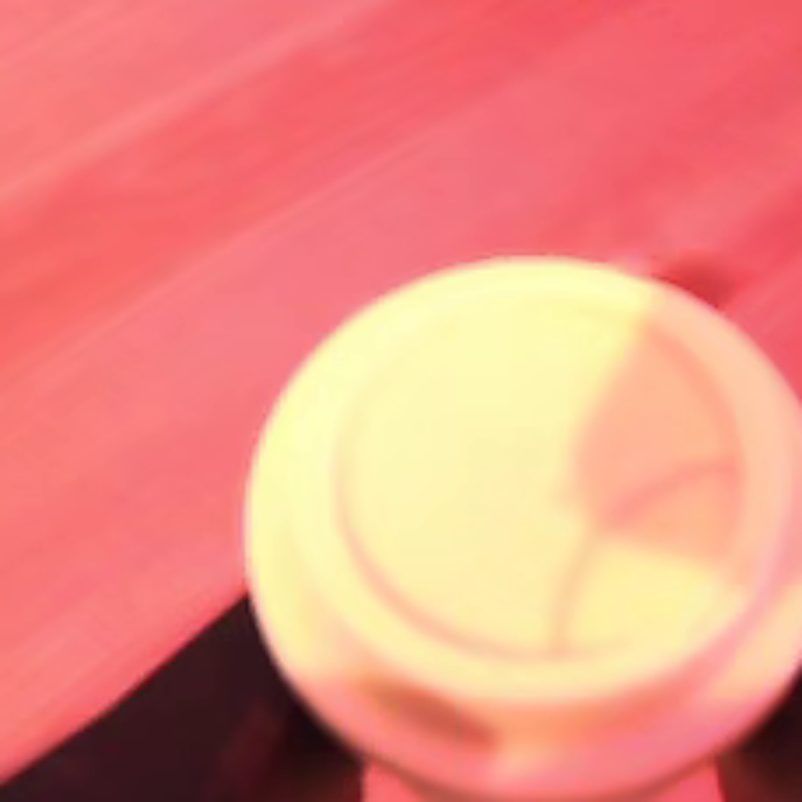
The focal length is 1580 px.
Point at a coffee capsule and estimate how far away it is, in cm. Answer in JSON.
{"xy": [544, 520], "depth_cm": 8.9}
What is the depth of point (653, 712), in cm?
8.3
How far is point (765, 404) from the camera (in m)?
0.094
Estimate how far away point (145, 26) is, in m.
0.460
